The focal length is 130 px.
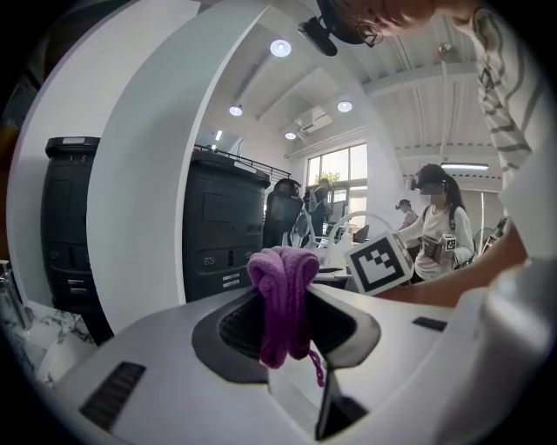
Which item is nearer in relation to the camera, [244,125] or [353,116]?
[353,116]

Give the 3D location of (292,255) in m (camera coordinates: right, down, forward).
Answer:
(0.010, 0.026, 0.100)

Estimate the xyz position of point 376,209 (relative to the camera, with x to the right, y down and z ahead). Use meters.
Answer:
(3.269, -0.446, 3.923)

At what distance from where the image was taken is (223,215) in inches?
23.08

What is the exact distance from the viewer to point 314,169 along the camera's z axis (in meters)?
6.027

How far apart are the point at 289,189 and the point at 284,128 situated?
5876mm

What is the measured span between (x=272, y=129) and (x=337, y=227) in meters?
6.885

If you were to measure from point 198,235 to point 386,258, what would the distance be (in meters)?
0.611

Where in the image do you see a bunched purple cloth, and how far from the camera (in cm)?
[284, 301], 8.6 cm

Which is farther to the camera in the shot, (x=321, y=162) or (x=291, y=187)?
(x=321, y=162)

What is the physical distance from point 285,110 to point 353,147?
10.295 ft

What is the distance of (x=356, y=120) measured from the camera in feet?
11.918

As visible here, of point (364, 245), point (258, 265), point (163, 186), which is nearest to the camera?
point (258, 265)

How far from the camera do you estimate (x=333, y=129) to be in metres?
4.384

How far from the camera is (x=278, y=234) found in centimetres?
124.9

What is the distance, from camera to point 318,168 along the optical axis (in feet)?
19.280

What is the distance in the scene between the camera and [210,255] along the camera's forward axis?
553mm

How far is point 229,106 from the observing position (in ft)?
13.476
